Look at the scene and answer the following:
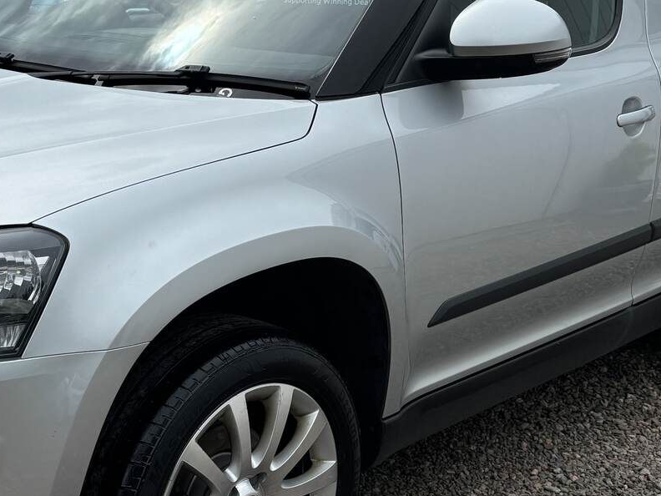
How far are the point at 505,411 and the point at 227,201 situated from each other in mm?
1968

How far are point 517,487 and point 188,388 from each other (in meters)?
1.51

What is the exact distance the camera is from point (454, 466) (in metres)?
3.57

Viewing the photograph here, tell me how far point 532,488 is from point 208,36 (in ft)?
5.16

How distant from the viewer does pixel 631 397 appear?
166 inches

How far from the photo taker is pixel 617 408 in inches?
162

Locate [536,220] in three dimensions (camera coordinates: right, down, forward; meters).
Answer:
(0.50, -0.07, 3.02)

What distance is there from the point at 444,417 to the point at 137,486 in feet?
3.32

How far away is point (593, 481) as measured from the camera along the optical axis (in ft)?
11.6

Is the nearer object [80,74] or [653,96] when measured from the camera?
[80,74]

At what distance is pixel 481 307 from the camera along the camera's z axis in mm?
2939

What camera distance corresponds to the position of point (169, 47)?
2818 mm

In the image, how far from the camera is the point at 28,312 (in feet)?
6.57

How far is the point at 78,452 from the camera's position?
2077 mm

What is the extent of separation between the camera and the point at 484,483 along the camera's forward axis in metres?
3.47

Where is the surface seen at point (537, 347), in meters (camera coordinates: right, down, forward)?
(0.53, 0.26, 3.21)

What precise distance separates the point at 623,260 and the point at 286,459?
4.52 ft

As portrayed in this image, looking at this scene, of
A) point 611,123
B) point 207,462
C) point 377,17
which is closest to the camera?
point 207,462

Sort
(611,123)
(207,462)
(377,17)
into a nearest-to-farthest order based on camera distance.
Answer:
1. (207,462)
2. (377,17)
3. (611,123)

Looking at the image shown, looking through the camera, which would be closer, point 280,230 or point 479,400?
point 280,230

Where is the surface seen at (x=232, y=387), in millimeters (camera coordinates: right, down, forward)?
(-185, 263, 2283)

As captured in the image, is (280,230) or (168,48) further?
(168,48)

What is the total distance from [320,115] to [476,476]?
141 cm
